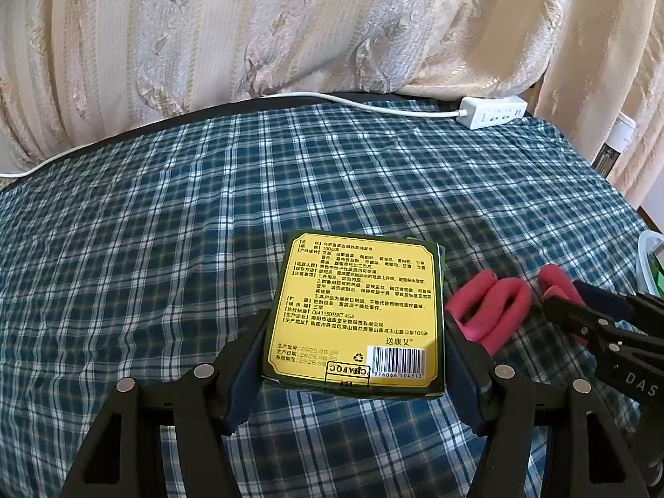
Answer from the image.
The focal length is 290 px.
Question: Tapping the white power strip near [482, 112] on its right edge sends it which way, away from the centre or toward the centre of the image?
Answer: toward the centre

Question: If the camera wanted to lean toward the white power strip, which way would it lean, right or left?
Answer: right

